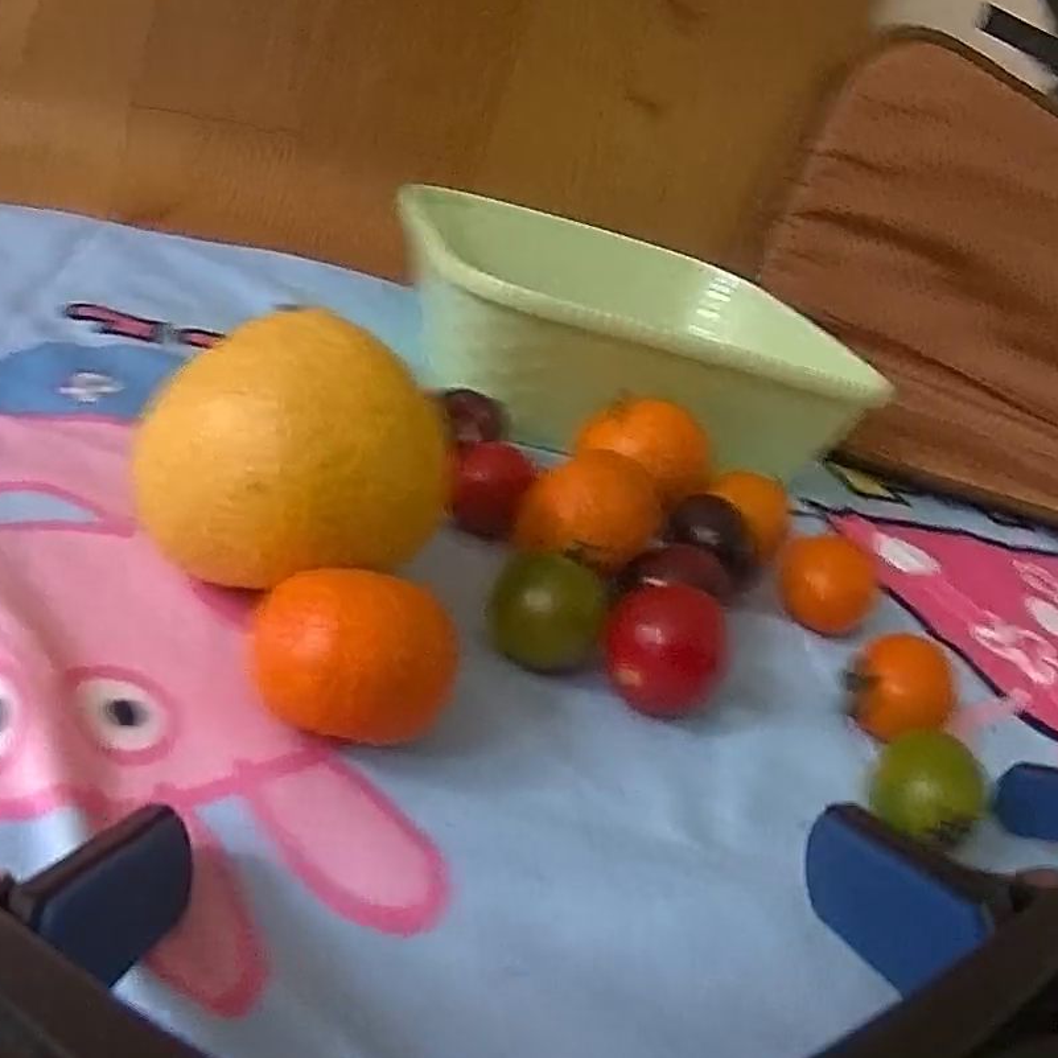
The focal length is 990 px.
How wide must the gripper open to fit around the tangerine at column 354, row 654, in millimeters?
39 mm
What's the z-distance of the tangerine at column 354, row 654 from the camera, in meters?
0.168 m
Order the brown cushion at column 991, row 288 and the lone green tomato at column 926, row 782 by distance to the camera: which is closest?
the lone green tomato
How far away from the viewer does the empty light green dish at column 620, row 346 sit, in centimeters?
29.5 cm
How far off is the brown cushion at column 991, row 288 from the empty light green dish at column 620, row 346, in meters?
0.375 m
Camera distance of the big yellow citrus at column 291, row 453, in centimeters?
17.8 cm
